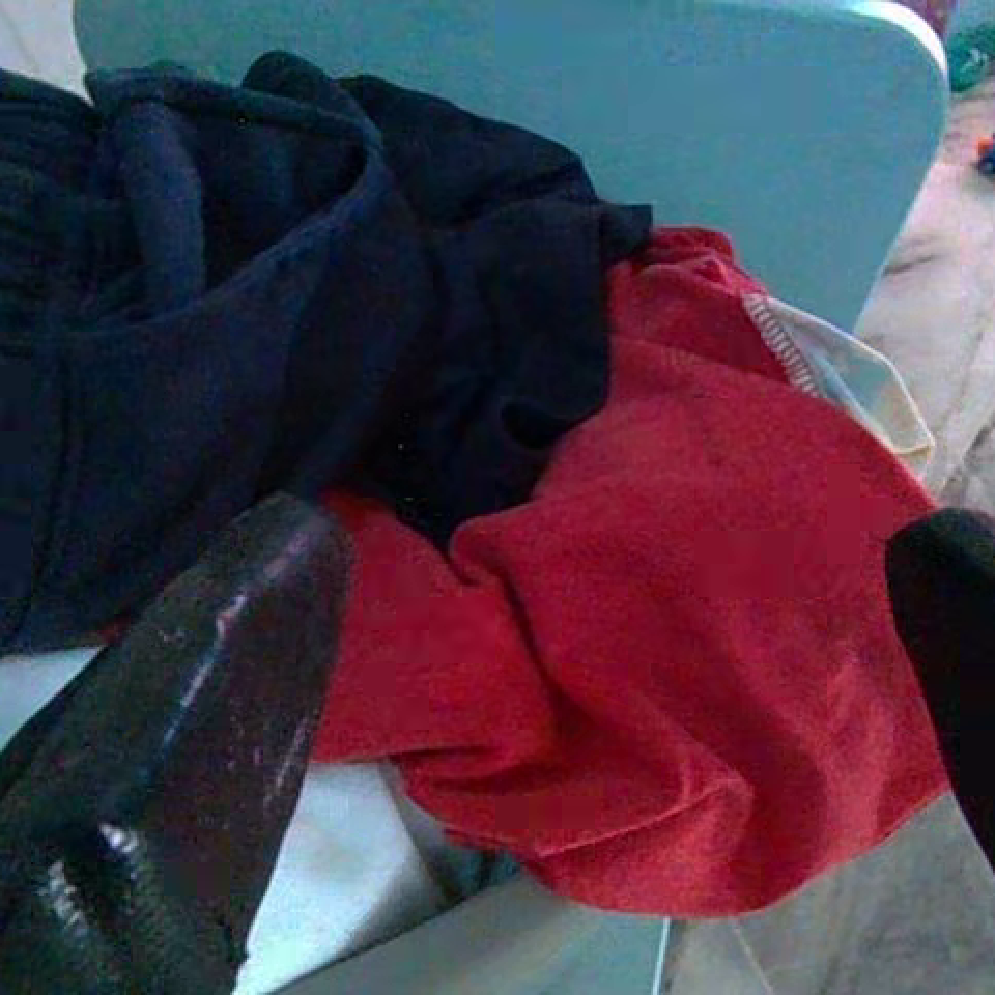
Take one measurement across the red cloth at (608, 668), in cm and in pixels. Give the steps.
Physical size ≈ 11.4 cm
Edge pixels: (434, 812), (879, 446)
Size in the image = √((879 − 434)² + (812 − 446)²) = 576 px
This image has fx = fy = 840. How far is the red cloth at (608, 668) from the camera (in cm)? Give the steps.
Depth = focal length × physical size / size in the image = 840 × 11.4 / 576 = 16.6 cm
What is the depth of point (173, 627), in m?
0.07
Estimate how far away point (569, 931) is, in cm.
15.6
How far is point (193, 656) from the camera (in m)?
0.07
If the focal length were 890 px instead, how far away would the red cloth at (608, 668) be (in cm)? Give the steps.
Depth = focal length × physical size / size in the image = 890 × 11.4 / 576 = 17.6 cm
